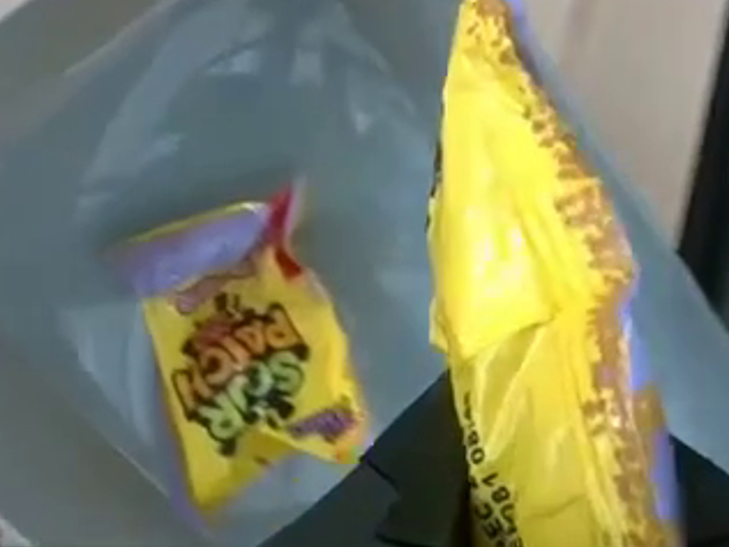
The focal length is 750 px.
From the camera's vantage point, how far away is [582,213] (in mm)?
64

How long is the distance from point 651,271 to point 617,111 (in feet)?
0.283

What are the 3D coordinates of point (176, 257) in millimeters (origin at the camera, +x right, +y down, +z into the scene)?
(-46, -4, 192)

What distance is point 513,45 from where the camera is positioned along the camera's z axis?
0.243ft

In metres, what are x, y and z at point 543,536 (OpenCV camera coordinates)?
(0.015, 0.022, 0.062)

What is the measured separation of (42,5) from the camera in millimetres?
150

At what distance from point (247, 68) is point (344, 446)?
10.2 cm

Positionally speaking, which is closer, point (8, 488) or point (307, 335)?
point (8, 488)

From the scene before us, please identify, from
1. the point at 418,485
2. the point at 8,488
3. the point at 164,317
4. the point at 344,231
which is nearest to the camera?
the point at 418,485

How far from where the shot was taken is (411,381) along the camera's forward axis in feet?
0.714

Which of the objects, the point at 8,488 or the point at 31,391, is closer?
the point at 8,488

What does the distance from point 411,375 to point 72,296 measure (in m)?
0.093

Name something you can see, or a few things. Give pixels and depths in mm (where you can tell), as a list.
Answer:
- clear grey bin (10, 109)
- yellow candy packet (552, 363): 62 mm

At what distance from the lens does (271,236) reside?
19.7 cm

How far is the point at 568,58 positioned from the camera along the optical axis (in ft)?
0.704

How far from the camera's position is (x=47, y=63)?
0.584 ft

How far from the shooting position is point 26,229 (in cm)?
20.0
